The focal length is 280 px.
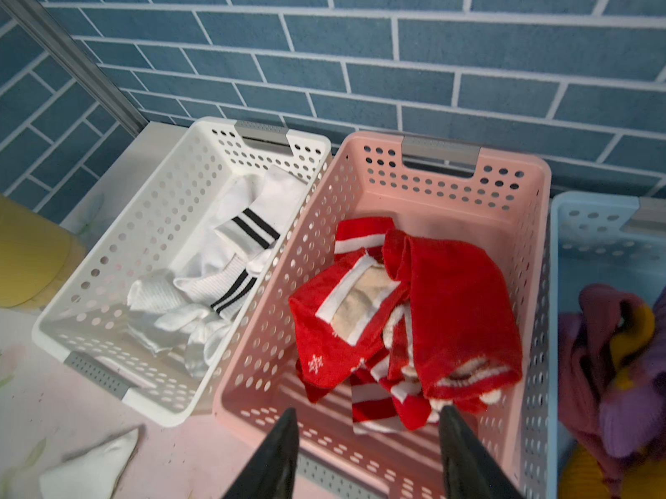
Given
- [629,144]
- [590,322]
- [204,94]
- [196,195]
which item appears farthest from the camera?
[204,94]

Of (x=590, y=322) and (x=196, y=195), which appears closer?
(x=590, y=322)

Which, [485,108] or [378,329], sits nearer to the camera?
[378,329]

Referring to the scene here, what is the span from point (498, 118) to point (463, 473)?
0.328 m

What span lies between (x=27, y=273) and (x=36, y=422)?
6.29 inches

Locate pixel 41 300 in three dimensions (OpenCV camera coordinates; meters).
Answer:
(-0.360, 0.060, 0.385)

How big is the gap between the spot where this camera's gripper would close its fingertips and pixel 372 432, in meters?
0.184

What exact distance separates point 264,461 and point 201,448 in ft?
0.939

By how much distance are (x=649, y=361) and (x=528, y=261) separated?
0.328ft

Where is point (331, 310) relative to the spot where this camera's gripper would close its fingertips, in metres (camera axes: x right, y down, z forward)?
(-0.009, -0.002, 0.160)

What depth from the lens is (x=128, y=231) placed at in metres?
0.356

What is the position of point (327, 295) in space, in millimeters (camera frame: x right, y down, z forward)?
(-3, 40, 259)

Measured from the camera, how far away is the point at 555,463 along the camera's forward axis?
15.6cm

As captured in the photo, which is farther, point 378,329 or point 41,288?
point 41,288

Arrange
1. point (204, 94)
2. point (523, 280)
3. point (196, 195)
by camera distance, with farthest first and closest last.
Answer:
point (204, 94) > point (196, 195) > point (523, 280)

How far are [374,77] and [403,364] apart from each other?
281mm

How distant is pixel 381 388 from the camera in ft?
0.858

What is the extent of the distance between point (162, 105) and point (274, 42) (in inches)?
12.59

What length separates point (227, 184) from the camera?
1.485 ft

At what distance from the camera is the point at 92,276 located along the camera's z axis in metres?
0.333

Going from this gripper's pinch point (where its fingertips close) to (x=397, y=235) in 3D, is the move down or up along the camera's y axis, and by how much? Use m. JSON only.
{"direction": "up", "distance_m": 0.066}

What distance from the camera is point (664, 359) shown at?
0.139 metres

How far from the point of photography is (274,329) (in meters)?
0.274

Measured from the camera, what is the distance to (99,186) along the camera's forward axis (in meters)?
0.529

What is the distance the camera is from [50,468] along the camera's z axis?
0.319 metres

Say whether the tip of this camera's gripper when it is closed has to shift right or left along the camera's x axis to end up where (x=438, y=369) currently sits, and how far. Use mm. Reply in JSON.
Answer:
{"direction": "right", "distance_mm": 66}

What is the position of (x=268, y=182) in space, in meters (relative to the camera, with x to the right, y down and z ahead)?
(-0.086, -0.084, 0.396)
